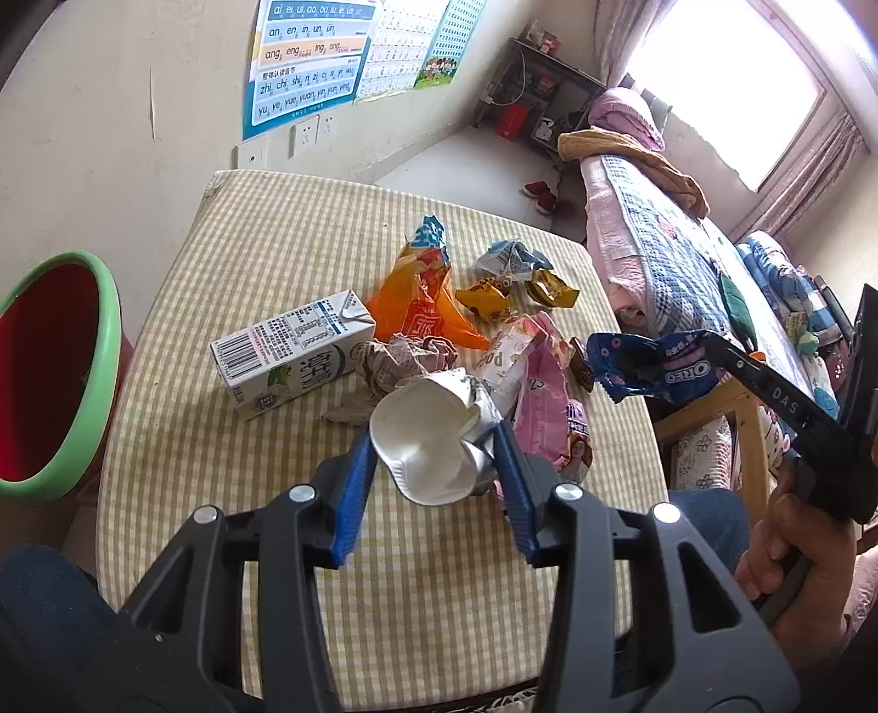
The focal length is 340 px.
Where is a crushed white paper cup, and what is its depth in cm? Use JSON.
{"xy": [433, 444], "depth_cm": 10.8}
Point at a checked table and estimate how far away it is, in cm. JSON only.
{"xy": [264, 258], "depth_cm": 28.9}
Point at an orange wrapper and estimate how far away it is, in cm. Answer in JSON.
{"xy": [422, 312], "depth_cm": 28.1}
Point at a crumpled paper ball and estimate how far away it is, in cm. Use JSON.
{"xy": [405, 360], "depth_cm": 21.3}
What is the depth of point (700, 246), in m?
0.868
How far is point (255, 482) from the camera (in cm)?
19.1
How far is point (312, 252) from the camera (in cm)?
31.4
